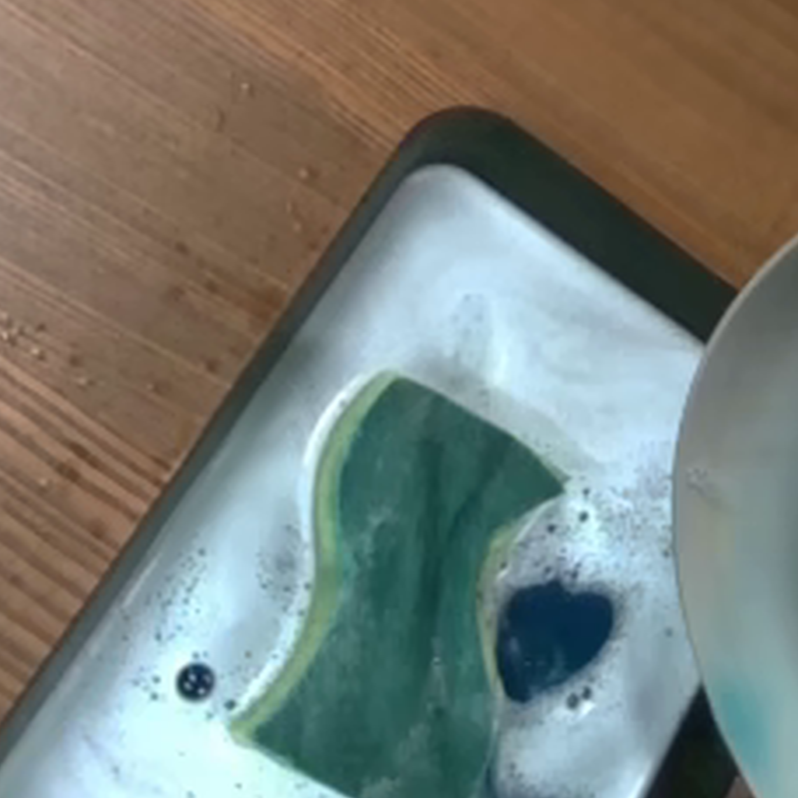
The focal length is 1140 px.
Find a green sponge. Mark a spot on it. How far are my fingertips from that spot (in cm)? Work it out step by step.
Where the fingertips would meet: at (501, 748), depth ≈ 9.5 cm
Green sponge: at (376, 708), depth ≈ 33.6 cm
Ahead = object depth − fingertip depth = 33.6 − 9.5 = 24.1 cm
Right of the fingertips ≈ -4.0 cm
Down from the fingertips ≈ 7.4 cm
Distance = √(ahead² + right² + down²) = √(24.1² + (-4.0)² + 7.4²) = 25.5 cm
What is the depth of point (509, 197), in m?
0.378
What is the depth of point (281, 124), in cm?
36.2
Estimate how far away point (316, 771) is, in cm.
33.0
